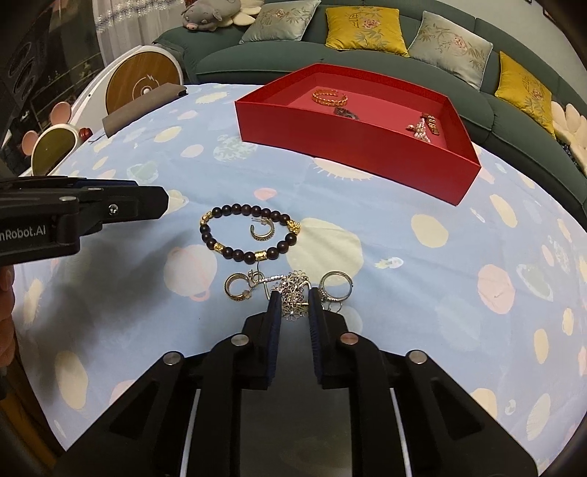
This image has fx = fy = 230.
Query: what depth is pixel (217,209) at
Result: 17.0 centimeters from the camera.
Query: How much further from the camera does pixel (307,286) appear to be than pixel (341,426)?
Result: That's about 4.9 centimeters.
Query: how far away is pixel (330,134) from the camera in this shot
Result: Depth: 18.3 centimeters.
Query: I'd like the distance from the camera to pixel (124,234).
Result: 16.3 centimeters from the camera.
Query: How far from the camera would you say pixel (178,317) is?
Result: It's roughly 12.3 centimeters from the lens.
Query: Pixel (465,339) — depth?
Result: I'd estimate 10.6 centimeters.
